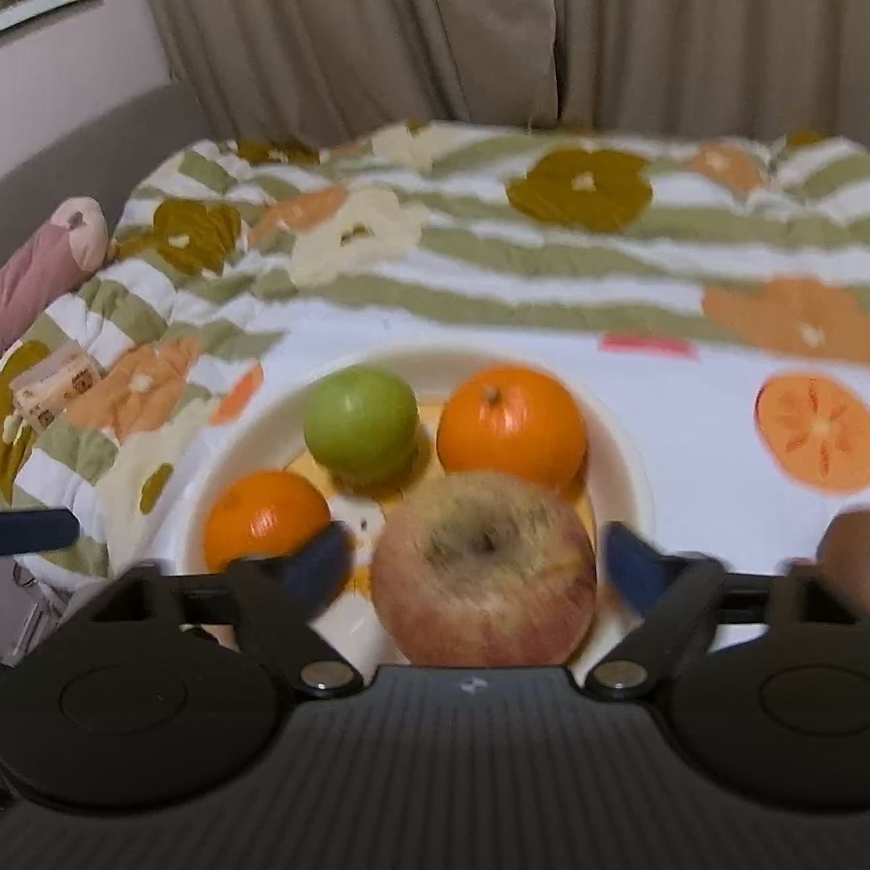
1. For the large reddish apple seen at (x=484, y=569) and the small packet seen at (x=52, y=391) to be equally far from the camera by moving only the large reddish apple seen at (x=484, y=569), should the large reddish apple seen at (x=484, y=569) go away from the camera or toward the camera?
away from the camera
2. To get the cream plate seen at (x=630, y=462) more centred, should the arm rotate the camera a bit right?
yes
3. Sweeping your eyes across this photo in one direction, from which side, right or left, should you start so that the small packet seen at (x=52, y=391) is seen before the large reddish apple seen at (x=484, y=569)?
left
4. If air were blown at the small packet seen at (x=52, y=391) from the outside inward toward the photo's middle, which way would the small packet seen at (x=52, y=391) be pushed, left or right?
right
